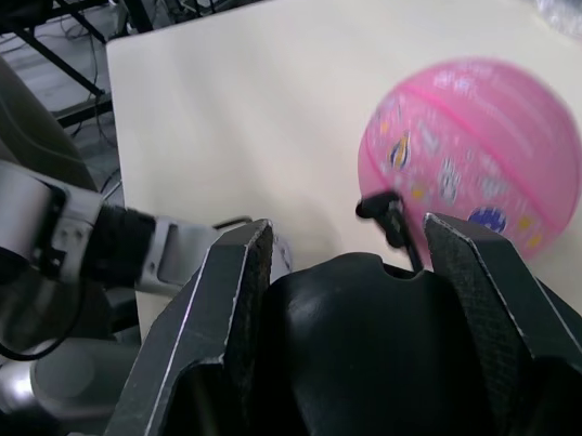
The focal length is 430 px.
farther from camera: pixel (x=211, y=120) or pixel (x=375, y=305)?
Pixel (x=211, y=120).
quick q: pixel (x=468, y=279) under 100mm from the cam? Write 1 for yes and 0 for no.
1
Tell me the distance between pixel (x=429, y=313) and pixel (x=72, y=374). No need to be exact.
444mm.
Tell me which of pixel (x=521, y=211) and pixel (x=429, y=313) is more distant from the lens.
Pixel (x=521, y=211).
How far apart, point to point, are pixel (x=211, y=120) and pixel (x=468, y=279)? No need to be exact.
526mm.
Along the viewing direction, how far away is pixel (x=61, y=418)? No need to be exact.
408mm.
